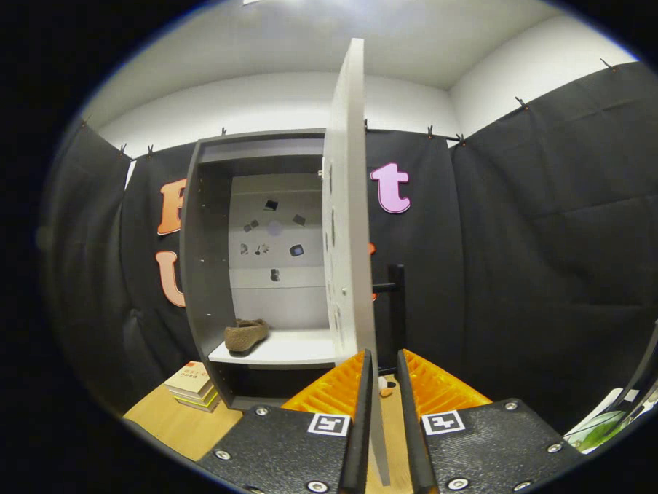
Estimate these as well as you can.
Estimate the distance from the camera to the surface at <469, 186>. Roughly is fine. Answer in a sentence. The range from the camera to the surface at <469, 186> is 953 mm.
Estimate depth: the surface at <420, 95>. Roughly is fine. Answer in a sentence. Relative to the camera, the surface at <420, 95> sits at a depth of 1403 mm.
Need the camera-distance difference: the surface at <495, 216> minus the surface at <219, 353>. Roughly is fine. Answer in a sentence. Taking the surface at <219, 353> as the reference, the surface at <495, 216> is farther away by 312 mm.
